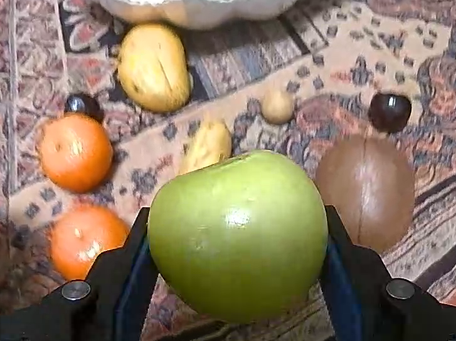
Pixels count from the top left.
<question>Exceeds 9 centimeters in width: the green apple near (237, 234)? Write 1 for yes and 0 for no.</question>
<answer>0</answer>
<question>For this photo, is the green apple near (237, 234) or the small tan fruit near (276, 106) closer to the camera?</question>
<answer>The closer one is the green apple.</answer>
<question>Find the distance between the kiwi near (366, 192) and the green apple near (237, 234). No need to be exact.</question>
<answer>I'd say 11 centimeters.</answer>
